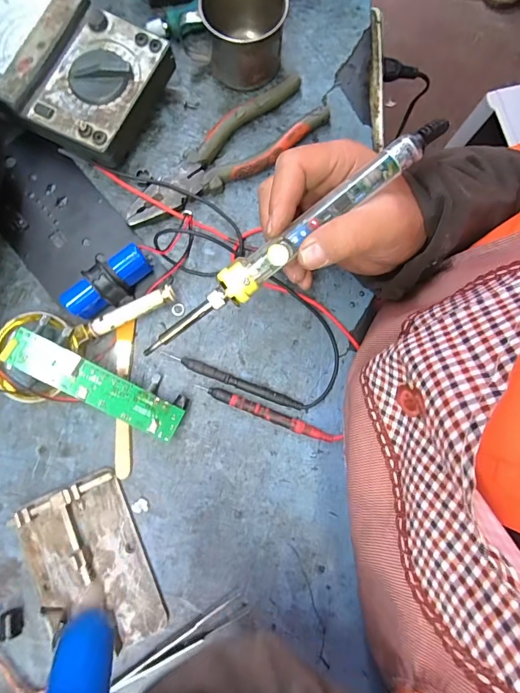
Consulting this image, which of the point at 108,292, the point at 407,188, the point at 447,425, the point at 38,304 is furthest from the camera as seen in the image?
the point at 38,304

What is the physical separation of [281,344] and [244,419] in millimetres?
66

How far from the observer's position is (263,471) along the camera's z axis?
32.6 centimetres

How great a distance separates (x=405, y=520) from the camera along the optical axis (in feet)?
0.73

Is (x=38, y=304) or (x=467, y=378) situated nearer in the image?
(x=467, y=378)

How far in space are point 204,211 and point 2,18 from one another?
224 mm

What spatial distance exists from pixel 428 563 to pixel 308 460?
5.09 inches

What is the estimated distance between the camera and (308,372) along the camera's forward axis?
0.33 meters

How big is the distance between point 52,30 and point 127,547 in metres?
0.40

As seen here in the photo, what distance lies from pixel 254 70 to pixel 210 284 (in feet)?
0.64

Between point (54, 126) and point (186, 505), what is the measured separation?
311mm

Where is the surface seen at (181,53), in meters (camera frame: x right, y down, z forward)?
(-0.072, -0.268, 0.344)

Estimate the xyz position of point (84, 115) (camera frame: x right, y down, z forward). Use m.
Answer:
(-0.138, -0.183, 0.301)

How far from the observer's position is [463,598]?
18.6cm

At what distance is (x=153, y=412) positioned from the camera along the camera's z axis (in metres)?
0.30

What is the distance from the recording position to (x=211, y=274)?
0.34 meters

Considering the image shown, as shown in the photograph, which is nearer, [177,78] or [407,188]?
[407,188]

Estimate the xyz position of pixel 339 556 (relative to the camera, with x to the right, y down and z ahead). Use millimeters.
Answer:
(60, 156, 324)

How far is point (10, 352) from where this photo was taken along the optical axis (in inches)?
11.21

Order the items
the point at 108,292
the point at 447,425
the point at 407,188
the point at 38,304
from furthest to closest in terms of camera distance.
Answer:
1. the point at 38,304
2. the point at 108,292
3. the point at 407,188
4. the point at 447,425

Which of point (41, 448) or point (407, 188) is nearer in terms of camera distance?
point (407, 188)

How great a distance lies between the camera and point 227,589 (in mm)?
319

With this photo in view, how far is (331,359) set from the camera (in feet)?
1.09
